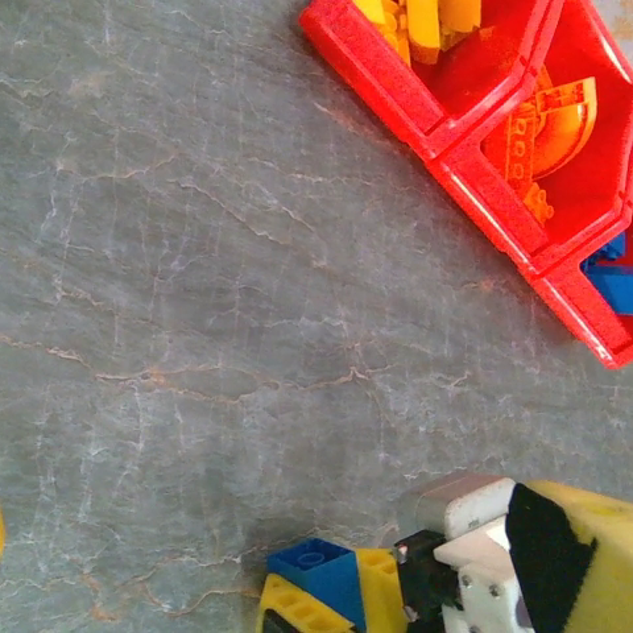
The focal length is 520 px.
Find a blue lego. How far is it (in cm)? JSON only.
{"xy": [621, 284], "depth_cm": 39.6}
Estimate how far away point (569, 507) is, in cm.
7.7
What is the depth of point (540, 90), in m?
0.380
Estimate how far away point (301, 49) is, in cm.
32.6
